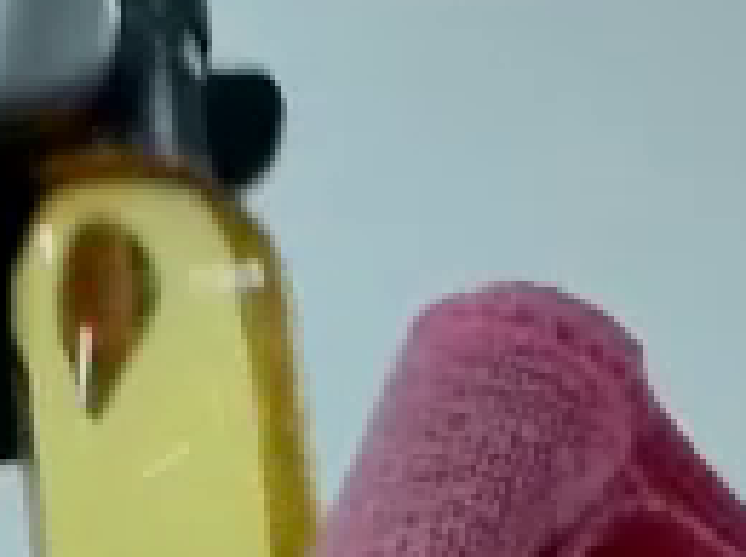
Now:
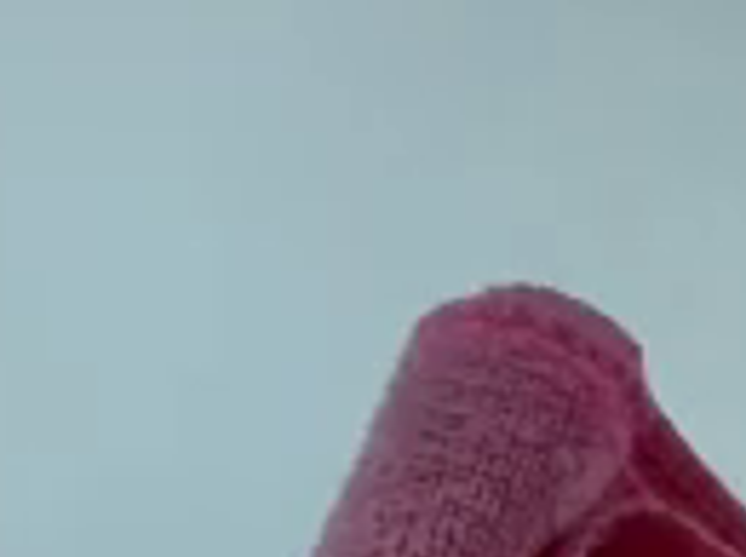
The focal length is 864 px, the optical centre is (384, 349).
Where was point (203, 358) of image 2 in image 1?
hidden
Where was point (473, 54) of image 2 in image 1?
[382, 41]
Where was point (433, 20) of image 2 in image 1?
[338, 3]
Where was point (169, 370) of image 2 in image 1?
hidden
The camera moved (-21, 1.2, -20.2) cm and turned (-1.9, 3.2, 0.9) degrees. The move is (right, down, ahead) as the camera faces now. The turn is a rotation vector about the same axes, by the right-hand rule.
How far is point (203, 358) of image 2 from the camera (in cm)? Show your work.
Match in image 1: hidden, so can't triangulate
Depth by eye ≈ 141.0 cm
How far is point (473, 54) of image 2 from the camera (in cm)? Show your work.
Match in image 1: (382, 41)
Lens distortion: too large to triangulate
Depth by eye ≈ 130.1 cm
